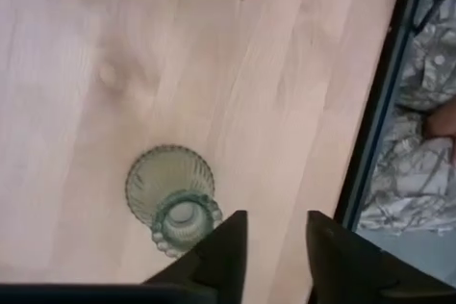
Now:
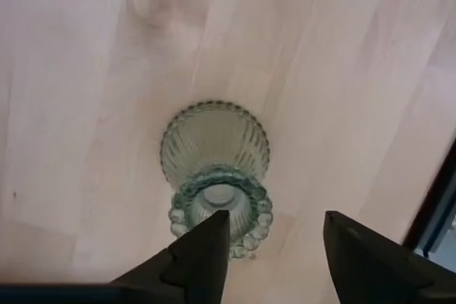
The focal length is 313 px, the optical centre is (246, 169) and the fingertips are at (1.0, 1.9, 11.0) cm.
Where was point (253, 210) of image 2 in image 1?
[209, 220]
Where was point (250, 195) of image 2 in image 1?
[206, 208]
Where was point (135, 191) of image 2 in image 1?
[104, 225]
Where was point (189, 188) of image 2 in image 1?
[162, 208]
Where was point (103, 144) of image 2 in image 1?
[75, 188]
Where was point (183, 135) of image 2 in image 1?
[146, 172]
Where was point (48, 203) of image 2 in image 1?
[23, 243]
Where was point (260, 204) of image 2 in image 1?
[214, 214]
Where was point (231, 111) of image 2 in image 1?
[182, 151]
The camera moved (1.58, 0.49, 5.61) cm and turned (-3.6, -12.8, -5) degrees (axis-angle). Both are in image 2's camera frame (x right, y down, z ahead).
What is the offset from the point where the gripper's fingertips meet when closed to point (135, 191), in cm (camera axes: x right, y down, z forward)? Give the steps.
Same point in image 1: (104, 225)
Lens distortion: small
With the camera's turn undone = (104, 225) rotated by (3.6, 12.8, 5) degrees = (179, 193)
Disparity in x = 179 - 135 = 44 px
Pixels from centre = 179 - 246 = -67 px
Depth = (focal length × move right - pixels from centre × move ahead) / disparity = (313 × 1.58 - (-67) × 5.61) / 44 = (494.54 - (-375.87)) / 44 = 870.41 / 44 = 19.8 cm
Right of the camera = (x - centre x) × depth / focal length = (135 - 246) × 19.8 / 313 = -7.0 cm
Down from the camera = (y - centre y) × depth / focal length = (191 - 169) × 19.8 / 313 = 1.4 cm
Offset = (right, down, depth) - fingertips = (-7.0, 1.4, 19.8) - (1.0, 1.9, 11.0) = (-8.0, -0.5, 8.8) cm
Would closing now pinch that exact spot? no
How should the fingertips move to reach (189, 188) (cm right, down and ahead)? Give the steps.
Same point in image 1: (162, 208)
Lens distortion: small
With the camera's turn undone = (162, 208) rotated by (3.6, 12.8, 5) degrees = (232, 183)
Disparity in x = 232 - 189 = 43 px
Pixels from centre = 232 - 246 = -14 px
Depth = (focal length × move right - pixels from centre × move ahead) / disparity = (313 × 1.58 - (-14) × 5.61) / 43 = (494.54 - (-78.54)) / 43 = 573.08 / 43 = 13.3 cm
Right of the camera = (x - centre x) × depth / focal length = (189 - 246) × 13.3 / 313 = -2.4 cm
Down from the camera = (y - centre y) × depth / focal length = (188 - 169) × 13.3 / 313 = 0.8 cm
Offset = (right, down, depth) - fingertips = (-2.4, 0.8, 13.3) - (1.0, 1.9, 11.0) = (-3.4, -1.1, 2.3) cm
Would closing now pinch that exact spot? no
